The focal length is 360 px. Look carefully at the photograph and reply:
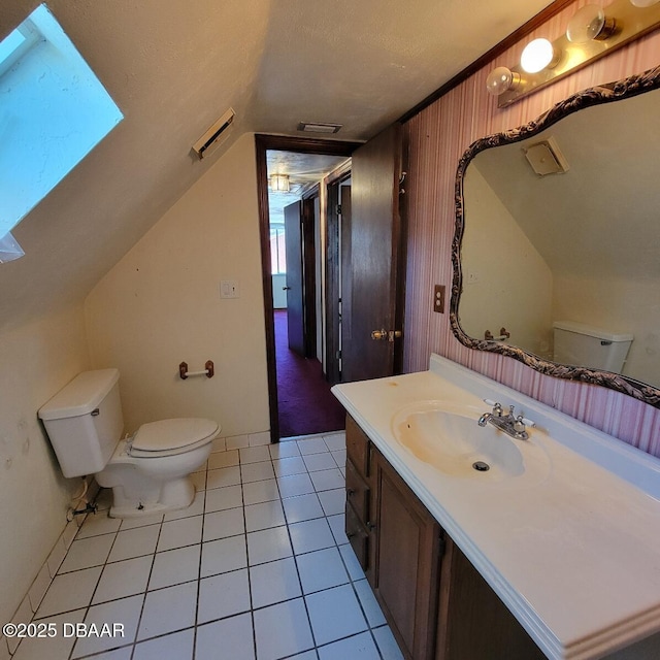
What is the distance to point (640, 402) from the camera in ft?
3.06

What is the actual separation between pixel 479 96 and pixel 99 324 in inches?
88.2

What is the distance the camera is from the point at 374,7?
1.07 metres

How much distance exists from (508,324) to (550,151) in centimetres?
57

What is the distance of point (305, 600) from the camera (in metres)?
1.42

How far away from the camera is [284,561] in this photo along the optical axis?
1599mm

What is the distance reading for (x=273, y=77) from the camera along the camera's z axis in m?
1.46

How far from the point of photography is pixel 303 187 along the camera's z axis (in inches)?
169

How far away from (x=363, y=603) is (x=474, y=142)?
1.84 metres

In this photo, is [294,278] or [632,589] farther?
[294,278]

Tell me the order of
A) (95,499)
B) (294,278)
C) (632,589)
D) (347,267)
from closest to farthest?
1. (632,589)
2. (95,499)
3. (347,267)
4. (294,278)

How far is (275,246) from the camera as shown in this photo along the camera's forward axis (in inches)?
328

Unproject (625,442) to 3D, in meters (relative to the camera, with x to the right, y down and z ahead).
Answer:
(0.78, 0.30, 0.96)

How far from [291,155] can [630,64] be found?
85.7 inches

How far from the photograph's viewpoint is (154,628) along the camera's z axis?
1.31m

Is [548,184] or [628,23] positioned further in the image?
[548,184]

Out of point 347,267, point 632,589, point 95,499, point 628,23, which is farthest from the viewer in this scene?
point 347,267

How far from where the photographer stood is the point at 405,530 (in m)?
1.07

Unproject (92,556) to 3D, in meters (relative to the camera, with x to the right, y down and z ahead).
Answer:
(-1.07, 1.01, 1.62)

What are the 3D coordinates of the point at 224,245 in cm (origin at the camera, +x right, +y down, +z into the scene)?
(-66, -52, 225)

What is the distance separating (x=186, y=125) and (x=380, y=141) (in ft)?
3.38

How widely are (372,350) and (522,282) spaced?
100 cm

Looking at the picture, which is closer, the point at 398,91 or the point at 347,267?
the point at 398,91
